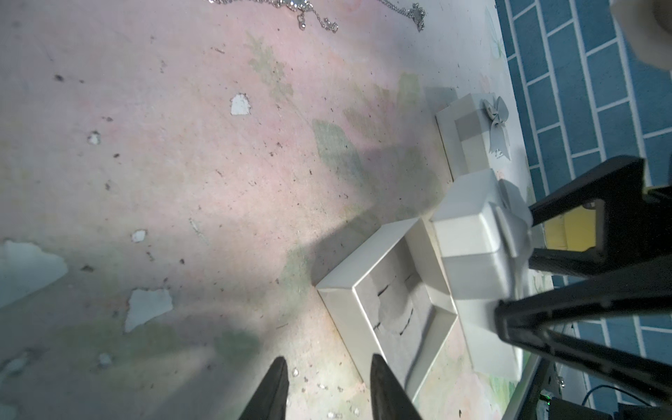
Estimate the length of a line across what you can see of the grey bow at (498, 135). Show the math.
Actual size ≈ 5.1 cm
Endpoints: (495, 101), (501, 154)
Apparent size = sqrt((501 - 495)^2 + (154 - 101)^2) = 53 px
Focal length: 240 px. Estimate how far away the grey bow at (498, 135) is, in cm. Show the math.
Depth = focal length * actual size / apparent size = 240 * 5.1 / 53 = 23.1 cm
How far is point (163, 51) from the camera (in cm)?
10.0
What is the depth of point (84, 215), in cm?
8.0
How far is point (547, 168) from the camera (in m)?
0.471
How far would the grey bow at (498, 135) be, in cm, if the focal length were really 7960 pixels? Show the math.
Depth = focal length * actual size / apparent size = 7960 * 5.1 / 53 = 766.0 cm
